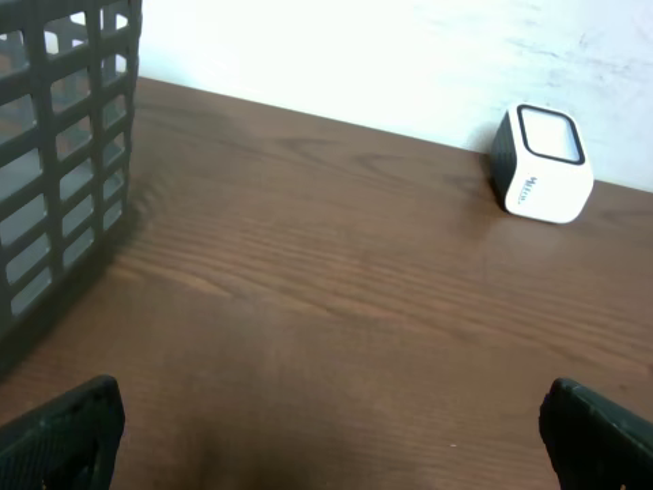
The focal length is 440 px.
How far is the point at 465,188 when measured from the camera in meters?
0.511

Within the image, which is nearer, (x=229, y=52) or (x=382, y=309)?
(x=382, y=309)

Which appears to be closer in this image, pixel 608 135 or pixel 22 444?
pixel 22 444

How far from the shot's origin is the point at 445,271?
381 millimetres

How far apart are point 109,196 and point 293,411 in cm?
16.5

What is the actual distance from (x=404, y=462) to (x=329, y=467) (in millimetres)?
43

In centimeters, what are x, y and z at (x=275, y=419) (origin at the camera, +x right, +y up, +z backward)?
(-2.8, -9.7, -24.5)

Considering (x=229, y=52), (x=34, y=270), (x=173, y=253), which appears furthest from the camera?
(x=229, y=52)

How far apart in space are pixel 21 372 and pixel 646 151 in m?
0.715

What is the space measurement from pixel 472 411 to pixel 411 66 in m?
0.420

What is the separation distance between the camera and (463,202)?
48.3 cm

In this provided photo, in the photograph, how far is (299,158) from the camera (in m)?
0.486

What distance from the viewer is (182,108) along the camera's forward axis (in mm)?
524

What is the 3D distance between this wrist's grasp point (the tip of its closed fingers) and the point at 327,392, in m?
0.178

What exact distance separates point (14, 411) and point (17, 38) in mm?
175

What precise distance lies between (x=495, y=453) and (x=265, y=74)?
19.30 inches

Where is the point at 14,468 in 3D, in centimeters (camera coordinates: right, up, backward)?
(-4.8, -3.4, -6.7)

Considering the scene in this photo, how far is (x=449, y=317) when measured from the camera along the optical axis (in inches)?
13.27

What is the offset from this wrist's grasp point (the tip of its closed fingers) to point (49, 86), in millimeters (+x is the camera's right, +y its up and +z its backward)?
(-110, 97, -80)

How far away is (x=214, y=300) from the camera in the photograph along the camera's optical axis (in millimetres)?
303

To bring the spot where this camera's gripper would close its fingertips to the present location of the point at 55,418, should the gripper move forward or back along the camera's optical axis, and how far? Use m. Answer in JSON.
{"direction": "back", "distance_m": 0.019}

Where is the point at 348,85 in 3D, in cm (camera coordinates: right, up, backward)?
(2.9, 20.3, -56.2)

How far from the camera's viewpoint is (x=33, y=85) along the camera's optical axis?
166 millimetres

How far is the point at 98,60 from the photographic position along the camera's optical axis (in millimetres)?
204

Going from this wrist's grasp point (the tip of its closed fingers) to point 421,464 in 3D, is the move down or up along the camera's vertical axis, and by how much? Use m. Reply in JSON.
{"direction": "down", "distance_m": 0.087}

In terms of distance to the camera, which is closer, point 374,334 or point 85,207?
point 85,207

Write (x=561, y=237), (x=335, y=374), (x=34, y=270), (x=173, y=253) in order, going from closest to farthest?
(x=34, y=270) → (x=335, y=374) → (x=173, y=253) → (x=561, y=237)
